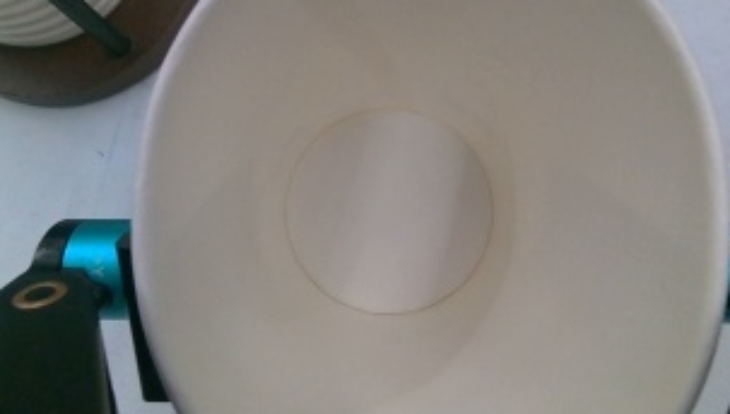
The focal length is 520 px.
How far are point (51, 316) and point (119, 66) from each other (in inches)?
5.00

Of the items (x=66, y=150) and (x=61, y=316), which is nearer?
(x=61, y=316)

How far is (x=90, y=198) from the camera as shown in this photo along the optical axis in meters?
0.17

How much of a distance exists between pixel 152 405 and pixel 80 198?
71 mm

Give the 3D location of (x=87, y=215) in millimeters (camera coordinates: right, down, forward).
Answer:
(-91, 3, 170)

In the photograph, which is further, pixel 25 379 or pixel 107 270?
pixel 107 270

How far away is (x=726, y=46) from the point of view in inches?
6.69

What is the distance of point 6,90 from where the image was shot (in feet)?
0.55

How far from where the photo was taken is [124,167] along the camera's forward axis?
6.77 inches

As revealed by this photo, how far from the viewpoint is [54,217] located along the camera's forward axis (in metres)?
0.17

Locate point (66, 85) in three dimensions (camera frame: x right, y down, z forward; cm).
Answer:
(-9.7, -4.0, 16.5)

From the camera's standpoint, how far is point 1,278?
0.17 m

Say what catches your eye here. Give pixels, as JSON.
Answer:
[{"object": "cup", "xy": [420, 193]}]

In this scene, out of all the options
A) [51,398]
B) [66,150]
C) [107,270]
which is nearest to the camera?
[51,398]

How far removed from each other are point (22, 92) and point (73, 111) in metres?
0.02

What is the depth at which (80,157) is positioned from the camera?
0.17m

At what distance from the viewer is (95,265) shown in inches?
3.08
